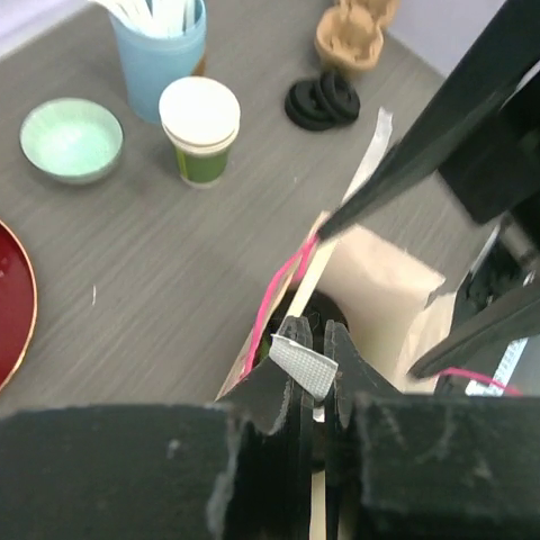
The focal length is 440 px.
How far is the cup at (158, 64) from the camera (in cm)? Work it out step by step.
Actual span ≈ 10.4 cm
Opposite edges: (122, 71), (203, 57)
Span in pixels = √((203 - 122)² + (71 - 57)²) = 82 px
Depth = focal length · actual span / span in pixels = 440 · 10.4 / 82 = 55.8 cm
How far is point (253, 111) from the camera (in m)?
0.670
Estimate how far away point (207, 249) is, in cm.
58.0
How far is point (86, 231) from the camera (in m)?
0.547
